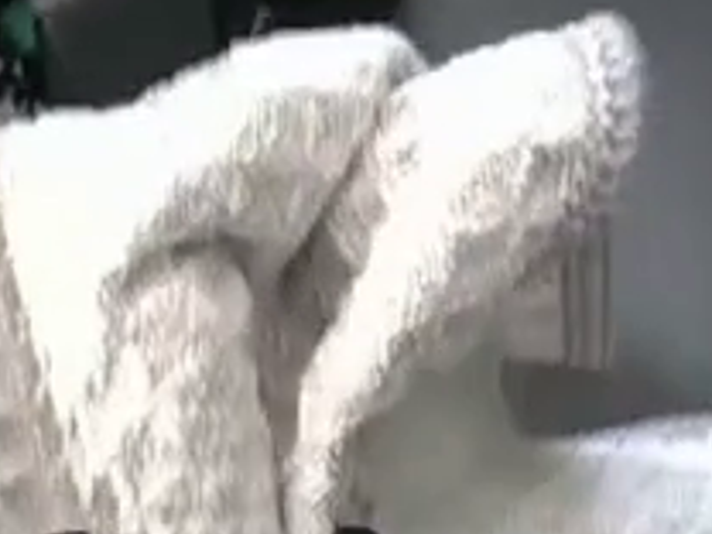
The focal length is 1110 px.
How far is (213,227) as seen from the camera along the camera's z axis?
0.105 m

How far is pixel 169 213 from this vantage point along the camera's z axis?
4.04 inches

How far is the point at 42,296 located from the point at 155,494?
0.95 inches

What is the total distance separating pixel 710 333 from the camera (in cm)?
35.0

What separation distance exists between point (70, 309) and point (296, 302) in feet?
0.074

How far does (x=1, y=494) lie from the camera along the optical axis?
0.333 feet

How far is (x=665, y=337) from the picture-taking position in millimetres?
359

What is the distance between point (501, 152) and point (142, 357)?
0.037 m

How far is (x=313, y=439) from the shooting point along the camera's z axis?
0.342 feet

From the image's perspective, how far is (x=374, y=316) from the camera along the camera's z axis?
0.342ft

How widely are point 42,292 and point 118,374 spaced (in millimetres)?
13

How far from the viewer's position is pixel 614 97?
4.21 inches

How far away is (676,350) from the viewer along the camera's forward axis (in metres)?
0.356

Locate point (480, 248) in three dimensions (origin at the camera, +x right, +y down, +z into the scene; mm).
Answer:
(10, -1, 103)

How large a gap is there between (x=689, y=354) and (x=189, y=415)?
0.905 feet

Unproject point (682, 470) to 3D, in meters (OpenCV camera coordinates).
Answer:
(0.032, 0.021, 0.119)

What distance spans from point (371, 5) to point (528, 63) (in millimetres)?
404

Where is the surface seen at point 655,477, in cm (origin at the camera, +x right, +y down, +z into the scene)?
(3.0, 2.2, 11.9)
